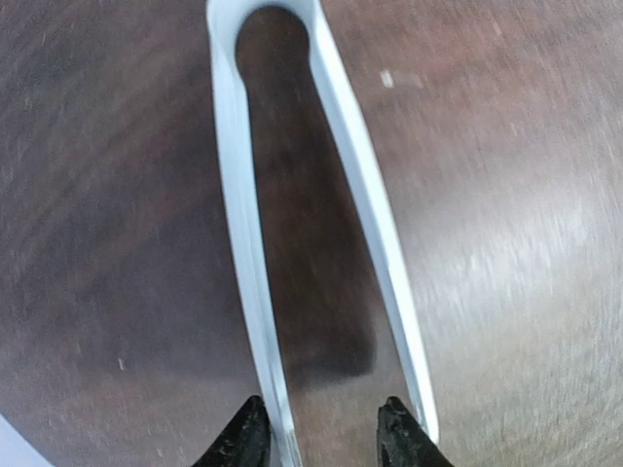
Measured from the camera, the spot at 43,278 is 0.090 m away.
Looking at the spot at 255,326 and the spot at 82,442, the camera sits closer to the spot at 255,326.
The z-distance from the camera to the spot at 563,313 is 0.101 m.
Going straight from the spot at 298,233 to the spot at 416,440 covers 0.061 m.
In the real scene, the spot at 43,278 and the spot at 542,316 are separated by 0.185 m, point to point.
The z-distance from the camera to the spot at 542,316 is 0.101 m.
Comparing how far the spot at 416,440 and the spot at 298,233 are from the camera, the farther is the spot at 298,233.
